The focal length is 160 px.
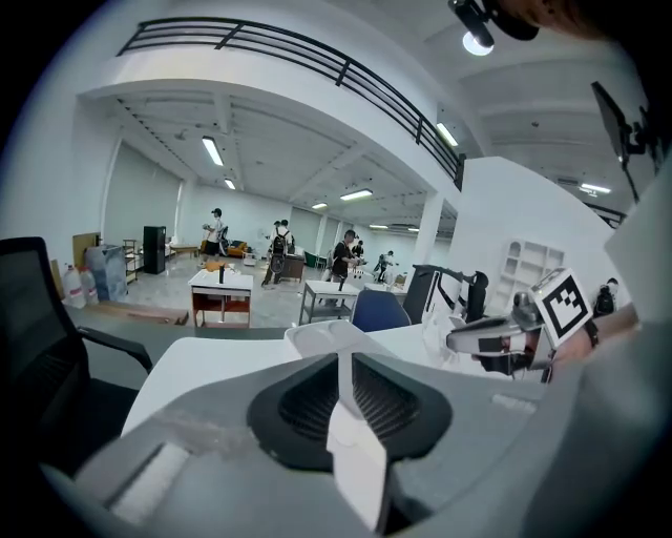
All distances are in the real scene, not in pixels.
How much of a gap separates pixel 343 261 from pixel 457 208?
2.499m

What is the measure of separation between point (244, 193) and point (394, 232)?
5.419 m

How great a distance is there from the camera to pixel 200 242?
14.231ft

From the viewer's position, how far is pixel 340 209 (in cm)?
516.2

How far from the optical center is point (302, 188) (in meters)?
3.941

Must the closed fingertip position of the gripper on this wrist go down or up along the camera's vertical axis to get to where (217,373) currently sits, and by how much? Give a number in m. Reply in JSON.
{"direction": "down", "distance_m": 0.164}

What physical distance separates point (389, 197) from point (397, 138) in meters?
2.168

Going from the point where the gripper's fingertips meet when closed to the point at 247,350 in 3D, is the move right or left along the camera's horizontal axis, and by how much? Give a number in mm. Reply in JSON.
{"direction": "left", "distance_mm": 248}

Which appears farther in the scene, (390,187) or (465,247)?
(390,187)

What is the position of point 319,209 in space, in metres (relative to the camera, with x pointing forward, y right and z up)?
(5.318, -0.727, 2.242)

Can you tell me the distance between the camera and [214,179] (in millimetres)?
3717

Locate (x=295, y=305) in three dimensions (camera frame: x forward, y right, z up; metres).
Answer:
(2.827, -0.826, -0.594)

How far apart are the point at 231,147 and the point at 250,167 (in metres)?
0.972

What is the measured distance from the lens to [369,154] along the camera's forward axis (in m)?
2.071

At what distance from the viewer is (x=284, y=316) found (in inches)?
92.10

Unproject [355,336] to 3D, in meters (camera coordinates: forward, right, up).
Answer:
(0.374, 0.037, -0.157)

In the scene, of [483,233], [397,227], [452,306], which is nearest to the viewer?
[452,306]

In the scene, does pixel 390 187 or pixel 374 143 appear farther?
pixel 390 187

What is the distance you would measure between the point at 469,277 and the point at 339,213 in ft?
14.571

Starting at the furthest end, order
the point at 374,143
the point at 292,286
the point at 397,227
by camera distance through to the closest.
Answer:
the point at 397,227 > the point at 292,286 > the point at 374,143

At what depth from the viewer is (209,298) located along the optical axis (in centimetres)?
141.5

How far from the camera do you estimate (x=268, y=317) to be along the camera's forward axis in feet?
7.201

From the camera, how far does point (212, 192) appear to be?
13.149 ft

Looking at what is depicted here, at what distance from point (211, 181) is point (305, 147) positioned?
12.802 feet

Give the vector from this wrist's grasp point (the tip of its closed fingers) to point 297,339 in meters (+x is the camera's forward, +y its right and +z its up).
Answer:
(0.213, -0.101, -0.092)

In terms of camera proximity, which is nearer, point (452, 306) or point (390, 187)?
point (452, 306)

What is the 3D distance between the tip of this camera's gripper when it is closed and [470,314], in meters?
2.048
